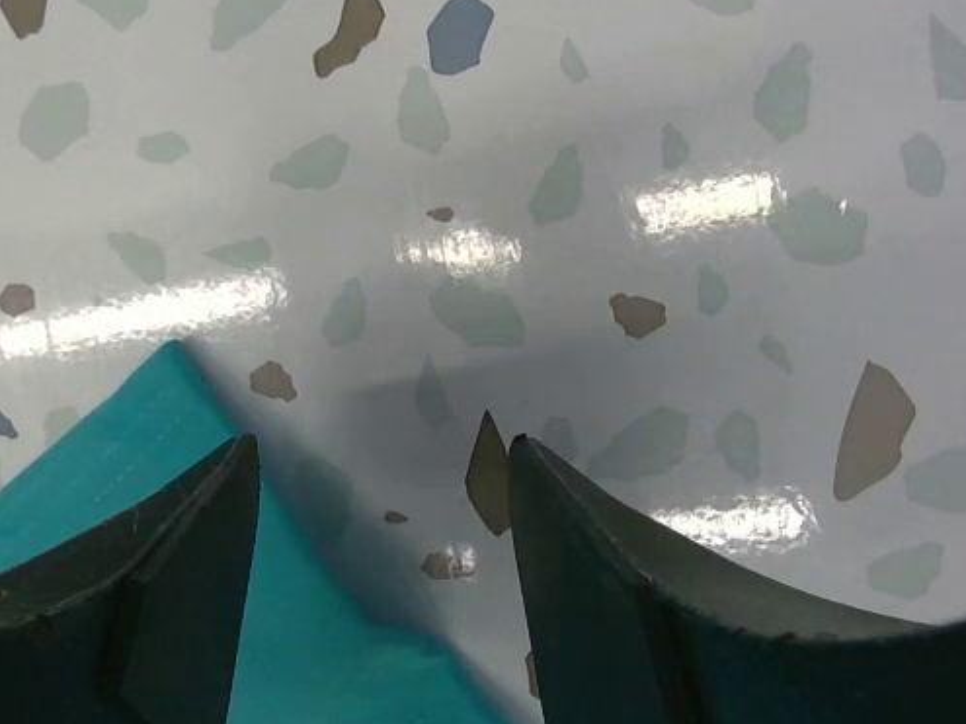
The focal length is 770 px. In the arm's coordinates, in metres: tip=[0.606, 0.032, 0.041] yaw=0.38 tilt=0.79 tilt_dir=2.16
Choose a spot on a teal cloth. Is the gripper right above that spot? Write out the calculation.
Teal cloth: pixel (358, 719)
Spot straight below the gripper: (399, 438)
Error right in the picture ~ -0.010 m
Error up in the picture ~ -0.068 m
Picture right, in the arm's axes = (cos(yaw), sin(yaw)) = (cos(0.38), sin(0.38)) = (0.929, 0.371)
Picture up, in the arm's axes = (-sin(yaw), cos(yaw)) = (-0.371, 0.929)
Move = error right * picture right + error up * picture up = -0.010 * (0.929, 0.371) + (-0.068) * (-0.371, 0.929) = (0.016, -0.067) m
Target = tip + move = (0.606, 0.032) + (0.016, -0.067) = (0.622, -0.035) m
Distance to move = sqrt(0.016**2 + (-0.067)**2) = 0.069 m
Lined up (within 0.02 m)? 0.069 >= 0.02, so no
